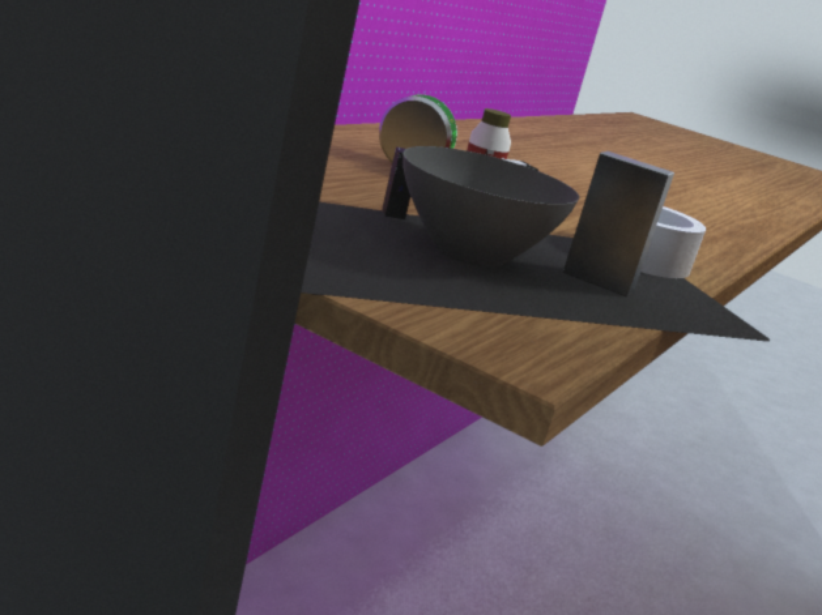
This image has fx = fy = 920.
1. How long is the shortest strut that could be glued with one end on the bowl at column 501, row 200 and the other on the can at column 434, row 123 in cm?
Approx. 17.3cm.
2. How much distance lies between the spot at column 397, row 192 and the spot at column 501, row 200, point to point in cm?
Approx. 16.0cm.
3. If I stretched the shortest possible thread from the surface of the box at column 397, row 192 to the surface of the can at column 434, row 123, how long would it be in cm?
Approx. 17.2cm.
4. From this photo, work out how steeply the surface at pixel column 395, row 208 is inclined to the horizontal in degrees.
Approx. 89°.
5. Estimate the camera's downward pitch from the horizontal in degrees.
Approx. 21°.
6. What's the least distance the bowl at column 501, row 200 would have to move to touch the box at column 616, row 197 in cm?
Approx. 0.9cm.
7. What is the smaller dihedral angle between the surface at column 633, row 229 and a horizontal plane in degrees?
Approx. 90°.
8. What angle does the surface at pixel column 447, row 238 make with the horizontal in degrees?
Approx. 51°.
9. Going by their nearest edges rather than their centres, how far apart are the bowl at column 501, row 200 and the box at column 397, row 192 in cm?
Approx. 1.0cm.
